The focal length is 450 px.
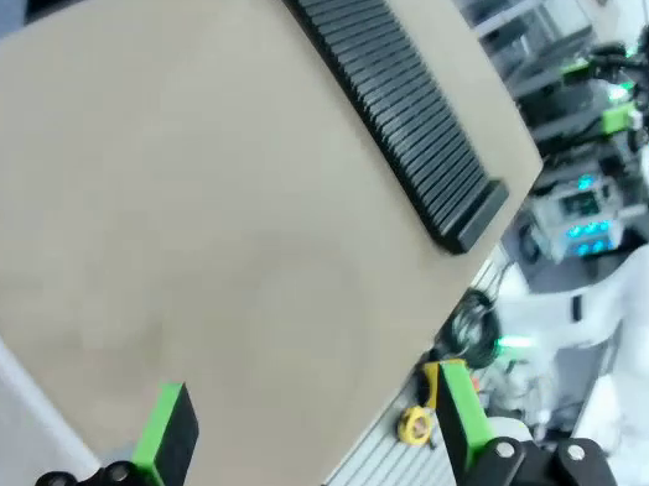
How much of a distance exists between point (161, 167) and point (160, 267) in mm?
100

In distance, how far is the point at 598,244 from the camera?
2.446 metres

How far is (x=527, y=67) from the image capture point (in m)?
2.283

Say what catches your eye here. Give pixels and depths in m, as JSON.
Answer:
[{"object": "rack", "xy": [387, 94], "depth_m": 0.599}]

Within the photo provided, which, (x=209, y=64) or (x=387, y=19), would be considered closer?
(x=209, y=64)

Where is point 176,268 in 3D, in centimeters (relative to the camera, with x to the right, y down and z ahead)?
(-14.2, 2.5, 41.6)

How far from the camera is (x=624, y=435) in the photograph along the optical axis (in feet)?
3.369

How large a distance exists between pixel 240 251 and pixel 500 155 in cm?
54.5

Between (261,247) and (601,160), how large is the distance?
2.326 m

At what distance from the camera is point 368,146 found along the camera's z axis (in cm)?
59.0

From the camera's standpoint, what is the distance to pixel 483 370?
837 millimetres

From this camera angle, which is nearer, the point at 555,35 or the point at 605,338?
the point at 605,338

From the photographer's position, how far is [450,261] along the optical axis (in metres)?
0.652

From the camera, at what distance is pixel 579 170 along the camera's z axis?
222.0cm

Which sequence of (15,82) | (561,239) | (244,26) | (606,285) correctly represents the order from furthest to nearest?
(561,239)
(606,285)
(244,26)
(15,82)

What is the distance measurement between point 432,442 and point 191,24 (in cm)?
77.2

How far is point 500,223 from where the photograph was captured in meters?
0.747

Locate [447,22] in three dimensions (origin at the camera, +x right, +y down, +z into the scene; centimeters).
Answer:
(23.7, -41.8, 76.2)
